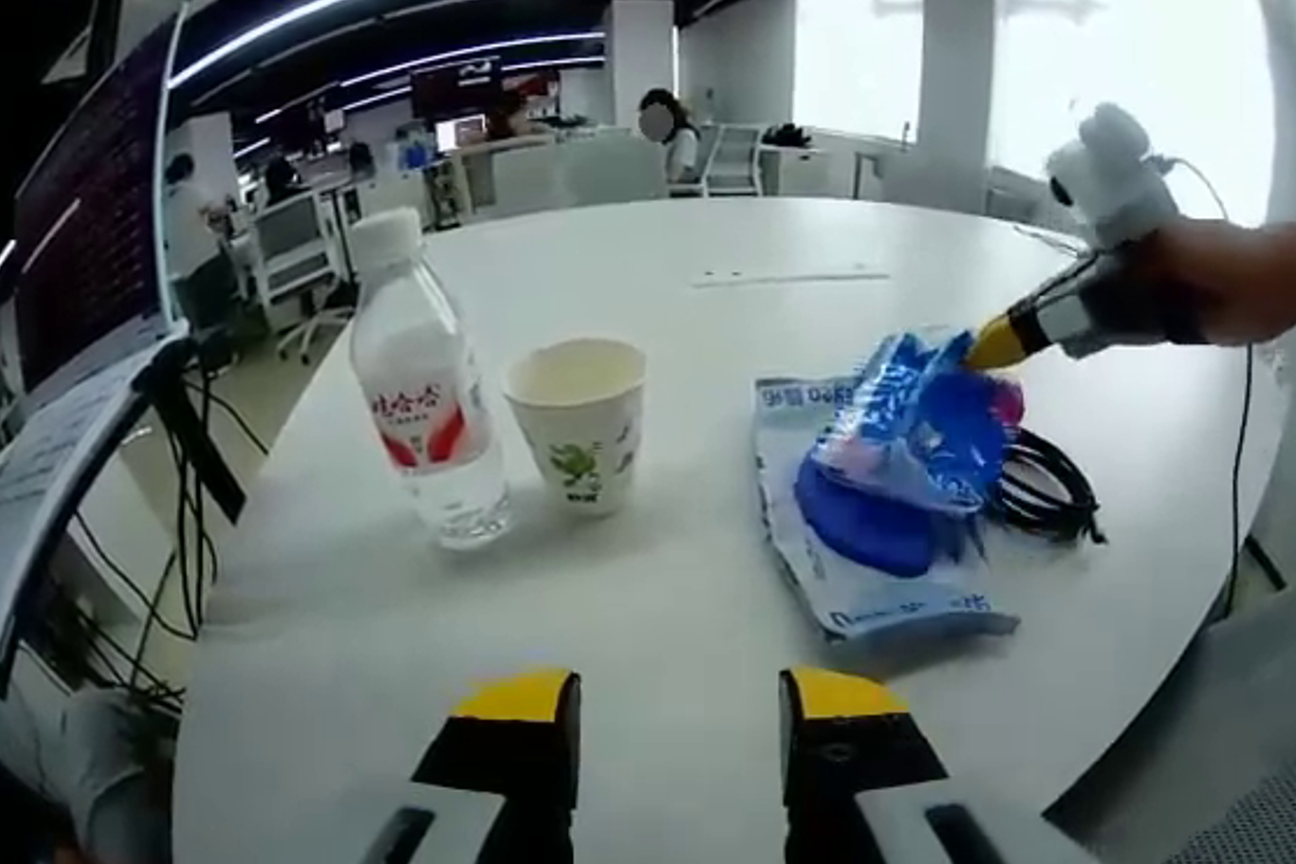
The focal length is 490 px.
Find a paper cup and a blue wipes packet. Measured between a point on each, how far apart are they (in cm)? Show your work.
Paper cup: pixel (581, 415), depth ≈ 22.2 cm
Blue wipes packet: pixel (924, 429), depth ≈ 25.1 cm
Offset across the image ≈ 18.1 cm
Depth offset = 25.1 - 22.2 = 2.9 cm
Straight-line distance = √(offset across the image² + depth offset²) = √(18.1² + 2.9²) = 18.3 cm
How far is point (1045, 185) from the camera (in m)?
1.821
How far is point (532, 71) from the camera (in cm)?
402.5
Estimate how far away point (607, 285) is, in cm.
56.4
